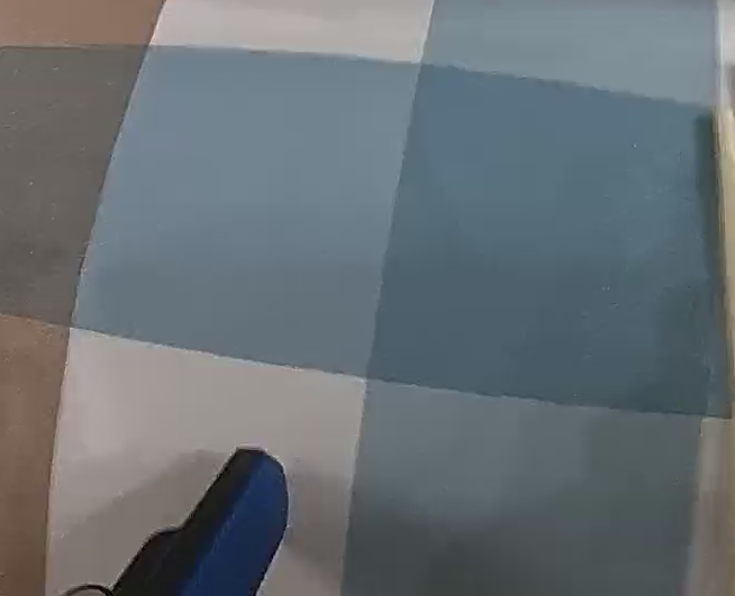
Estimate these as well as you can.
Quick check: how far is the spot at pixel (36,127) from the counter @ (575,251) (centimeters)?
I'd say 12.1 cm.
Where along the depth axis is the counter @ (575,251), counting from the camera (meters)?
It's 0.122 m away.
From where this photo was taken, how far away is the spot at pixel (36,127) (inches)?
Estimated at 5.6 in.
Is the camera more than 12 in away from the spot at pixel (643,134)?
No.
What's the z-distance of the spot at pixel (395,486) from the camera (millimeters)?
Maybe 119 mm.
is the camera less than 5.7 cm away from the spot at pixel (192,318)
No.
